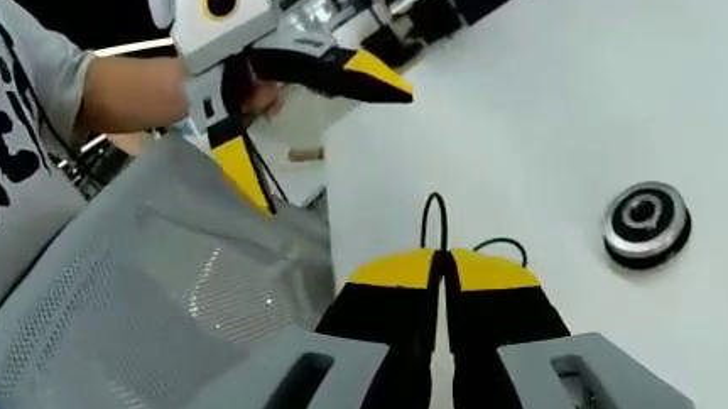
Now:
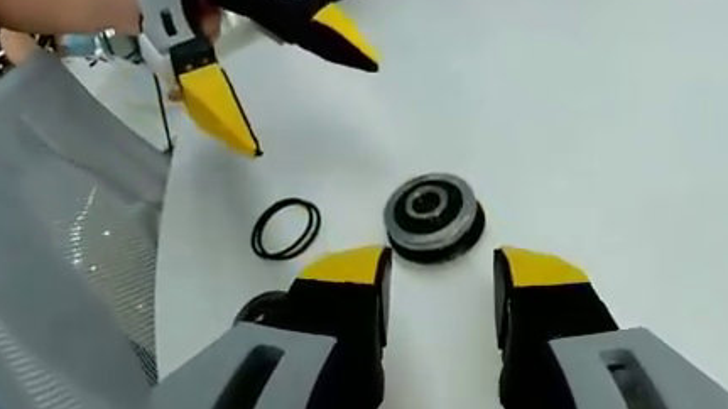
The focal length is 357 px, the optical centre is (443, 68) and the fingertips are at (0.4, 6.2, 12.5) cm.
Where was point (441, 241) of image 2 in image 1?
[662, 246]
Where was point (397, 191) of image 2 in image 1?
[612, 203]
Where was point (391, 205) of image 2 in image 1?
[608, 217]
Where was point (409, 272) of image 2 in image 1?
[628, 282]
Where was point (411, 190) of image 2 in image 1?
[626, 200]
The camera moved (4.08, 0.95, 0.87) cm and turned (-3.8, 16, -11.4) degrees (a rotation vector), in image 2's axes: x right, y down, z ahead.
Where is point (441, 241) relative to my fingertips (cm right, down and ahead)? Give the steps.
In image 1: (662, 246)
Lens distortion: too large to triangulate
Estimated depth ≈ 13.2 cm
Right of the camera ≈ -0.1 cm
Down from the camera ≈ 7.0 cm
From the fingertips = (right, down, depth) − fingertips = (-0.1, 7.0, 13.2) − (0.4, 6.2, 12.5) = (-0.5, 0.8, 0.7) cm
Would closing now pinch that exact spot? maybe
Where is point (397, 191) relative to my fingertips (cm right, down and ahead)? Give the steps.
In image 1: (612, 203)
Lens distortion: too large to triangulate
Estimated depth ≈ 15.7 cm
Right of the camera ≈ -2.1 cm
Down from the camera ≈ 5.7 cm
From the fingertips = (right, down, depth) − fingertips = (-2.1, 5.7, 15.7) − (0.4, 6.2, 12.5) = (-2.5, -0.5, 3.2) cm
Would closing now pinch that exact spot? no
